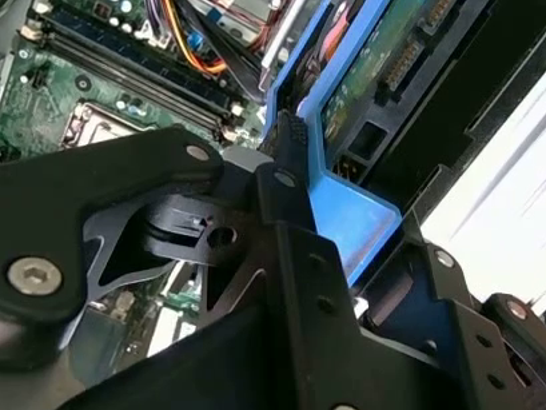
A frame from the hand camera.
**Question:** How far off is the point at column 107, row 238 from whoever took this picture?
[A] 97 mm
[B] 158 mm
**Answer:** [A]

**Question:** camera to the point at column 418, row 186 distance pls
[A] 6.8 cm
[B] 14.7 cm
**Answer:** [B]

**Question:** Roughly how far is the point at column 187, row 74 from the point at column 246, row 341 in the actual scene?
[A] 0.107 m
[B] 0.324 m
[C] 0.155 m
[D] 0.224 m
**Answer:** [B]

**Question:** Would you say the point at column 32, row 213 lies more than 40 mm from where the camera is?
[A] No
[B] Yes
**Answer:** [B]

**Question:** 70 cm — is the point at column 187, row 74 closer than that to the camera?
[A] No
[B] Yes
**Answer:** [B]

